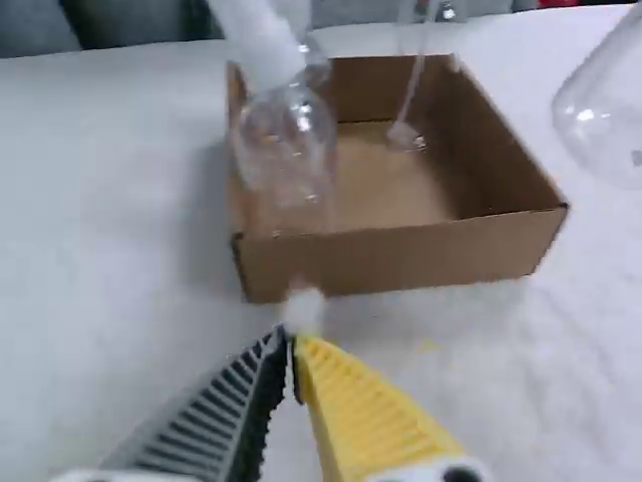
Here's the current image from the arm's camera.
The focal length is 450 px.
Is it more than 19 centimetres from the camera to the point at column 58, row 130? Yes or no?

Yes.

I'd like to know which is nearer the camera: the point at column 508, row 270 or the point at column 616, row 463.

The point at column 616, row 463.

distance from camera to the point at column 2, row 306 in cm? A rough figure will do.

24 centimetres.

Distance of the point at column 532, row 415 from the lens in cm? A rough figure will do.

20 centimetres.

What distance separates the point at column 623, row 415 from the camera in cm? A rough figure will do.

20 centimetres.

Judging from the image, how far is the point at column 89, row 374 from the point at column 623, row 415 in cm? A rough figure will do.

25 centimetres.

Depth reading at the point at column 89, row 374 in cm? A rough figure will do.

22 centimetres.

